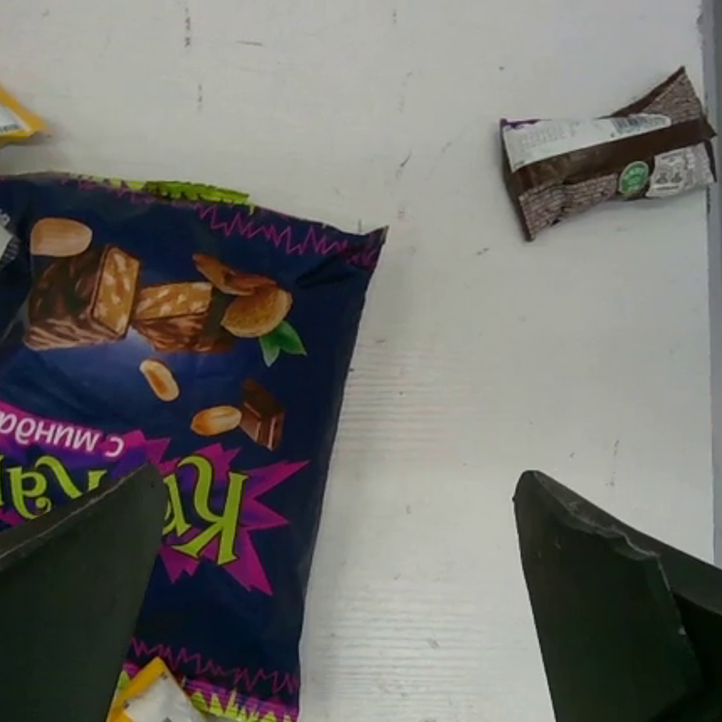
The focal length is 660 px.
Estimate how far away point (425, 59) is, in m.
0.34
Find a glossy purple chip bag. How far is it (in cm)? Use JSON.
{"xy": [162, 323], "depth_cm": 24.9}
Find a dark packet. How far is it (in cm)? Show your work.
Position in the image: (652, 150)
Edges: (506, 183), (708, 121)
Size in the image = sqrt((708 - 506)**2 + (183 - 121)**2) = 211 px
Actual size ~ 10.7 cm
Distance from the camera = focal length * actual size / size in the image = 660 * 10.7 / 211 = 33.5 cm
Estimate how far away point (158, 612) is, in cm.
26.9
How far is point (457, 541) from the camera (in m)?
0.32
